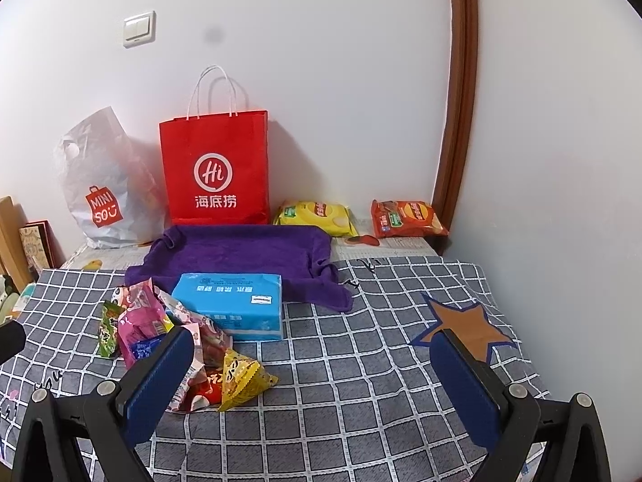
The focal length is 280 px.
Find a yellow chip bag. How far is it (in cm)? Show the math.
Position in the image: (313, 215)
Edges: (280, 208), (353, 224)
Span in pixels = sqrt((353 - 280)^2 + (224 - 208)^2) = 75 px
Real span ≈ 17.4 cm
Depth = focal length * real span / span in pixels = 280 * 17.4 / 75 = 65.0 cm
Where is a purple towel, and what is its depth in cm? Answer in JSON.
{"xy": [243, 254], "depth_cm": 54.6}
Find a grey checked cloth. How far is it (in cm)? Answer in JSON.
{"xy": [352, 385], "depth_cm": 29.9}
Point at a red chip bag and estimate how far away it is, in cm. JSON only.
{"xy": [406, 217], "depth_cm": 65.8}
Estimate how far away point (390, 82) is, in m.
0.562
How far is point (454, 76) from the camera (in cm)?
53.5
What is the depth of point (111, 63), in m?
0.432
